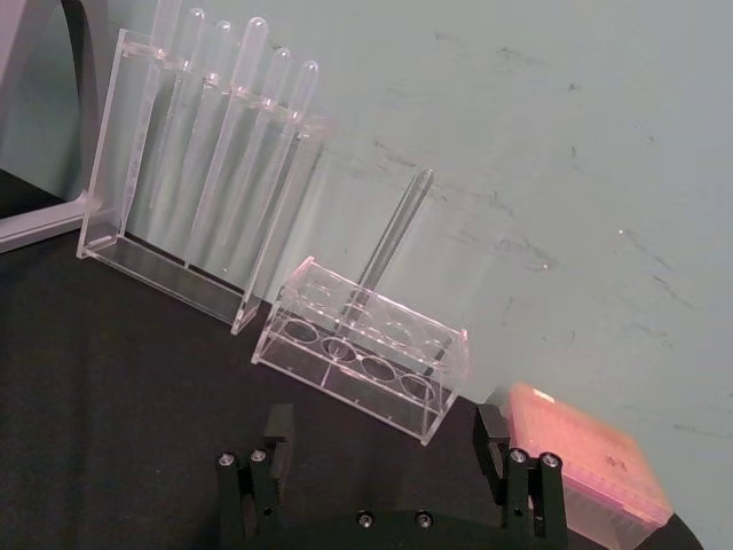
[request] depth check: the spot at pixel (x=270, y=477) beyond the spot at pixel (x=512, y=246)?
[reply] no
[request] Estimate the camera's range to the spot at pixel (x=551, y=327). Give it in centimeters. Round it.
[reply] 40
[request] Please tell me the depth of the spot at pixel (x=406, y=217) as seen from the camera. Give it in centimeters. Round it.
[reply] 39
[request] How far is it from the spot at pixel (x=343, y=201) over to the spot at pixel (x=512, y=246), in centimeters? Round it.
[reply] 15
[request] How far would I have to move to get from the spot at pixel (x=406, y=217) to the spot at pixel (x=270, y=477) in a straight line, in centimeters? Round it.
[reply] 29
